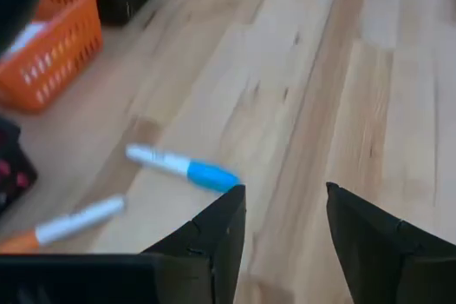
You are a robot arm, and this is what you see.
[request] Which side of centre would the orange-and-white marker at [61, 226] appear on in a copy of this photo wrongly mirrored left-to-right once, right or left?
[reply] right
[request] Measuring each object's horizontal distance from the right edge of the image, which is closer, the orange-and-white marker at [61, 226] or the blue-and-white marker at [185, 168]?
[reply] the blue-and-white marker
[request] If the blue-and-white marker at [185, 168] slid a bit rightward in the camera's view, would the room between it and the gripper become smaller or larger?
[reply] smaller
